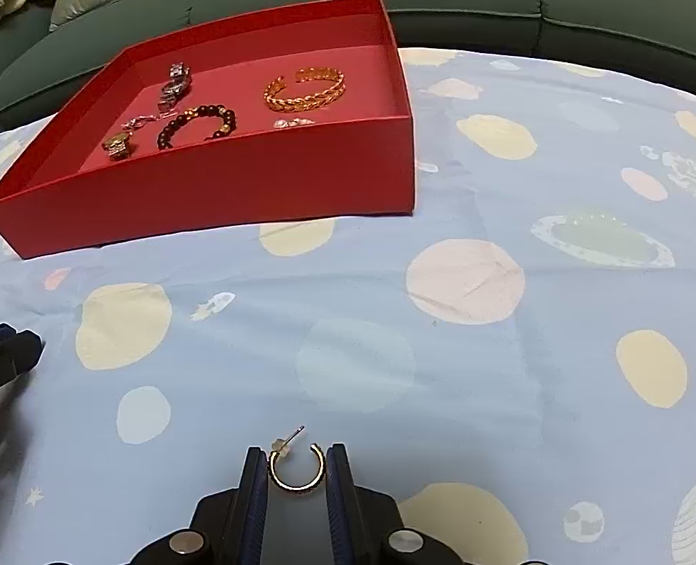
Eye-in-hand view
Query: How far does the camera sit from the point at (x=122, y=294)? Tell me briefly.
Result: Depth: 18.8 cm.
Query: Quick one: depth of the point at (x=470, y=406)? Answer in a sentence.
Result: The depth is 13.6 cm.
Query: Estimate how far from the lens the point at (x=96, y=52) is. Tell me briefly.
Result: About 80.0 cm from the camera.
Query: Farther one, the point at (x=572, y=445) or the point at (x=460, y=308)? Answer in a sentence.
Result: The point at (x=460, y=308), it's more distant.
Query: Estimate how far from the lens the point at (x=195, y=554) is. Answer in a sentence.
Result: It's about 6.6 cm away.
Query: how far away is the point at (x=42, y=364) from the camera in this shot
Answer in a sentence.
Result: The point at (x=42, y=364) sits about 16.7 cm away.
